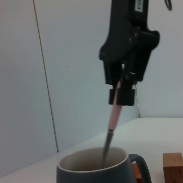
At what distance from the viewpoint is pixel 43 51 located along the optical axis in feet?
1.927

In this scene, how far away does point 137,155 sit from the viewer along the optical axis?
0.299m

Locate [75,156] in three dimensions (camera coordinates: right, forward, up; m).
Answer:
(-0.018, 0.292, -0.075)

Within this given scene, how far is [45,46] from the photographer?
0.594m

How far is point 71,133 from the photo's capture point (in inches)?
25.73

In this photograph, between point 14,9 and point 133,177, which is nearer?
point 133,177

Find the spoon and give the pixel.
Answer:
(113, 120)

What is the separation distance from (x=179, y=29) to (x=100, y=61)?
9.90 inches

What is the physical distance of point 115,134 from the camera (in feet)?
2.363

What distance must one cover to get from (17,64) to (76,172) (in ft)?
1.164

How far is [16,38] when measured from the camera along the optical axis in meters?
0.534

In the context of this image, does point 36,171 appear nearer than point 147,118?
Yes

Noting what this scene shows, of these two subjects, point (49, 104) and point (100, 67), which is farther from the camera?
point (100, 67)

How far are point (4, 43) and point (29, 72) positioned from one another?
81 millimetres

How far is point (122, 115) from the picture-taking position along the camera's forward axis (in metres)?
0.834

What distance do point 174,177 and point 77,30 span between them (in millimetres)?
450

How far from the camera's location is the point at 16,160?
525 mm

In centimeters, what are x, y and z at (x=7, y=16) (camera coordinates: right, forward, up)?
(-17.3, 52.0, 15.5)
